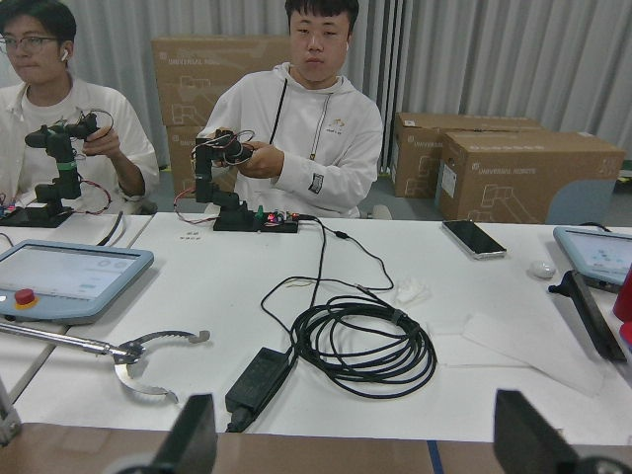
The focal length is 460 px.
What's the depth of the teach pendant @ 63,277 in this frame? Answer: The depth is 80.8 centimetres.
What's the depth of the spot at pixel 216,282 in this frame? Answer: The depth is 82.5 centimetres.
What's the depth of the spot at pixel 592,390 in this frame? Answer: The depth is 58.9 centimetres.
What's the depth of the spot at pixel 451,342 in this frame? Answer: The depth is 68.8 centimetres.
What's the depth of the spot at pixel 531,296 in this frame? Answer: The depth is 79.9 centimetres.
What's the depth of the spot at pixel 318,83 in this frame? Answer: The depth is 112.3 centimetres.
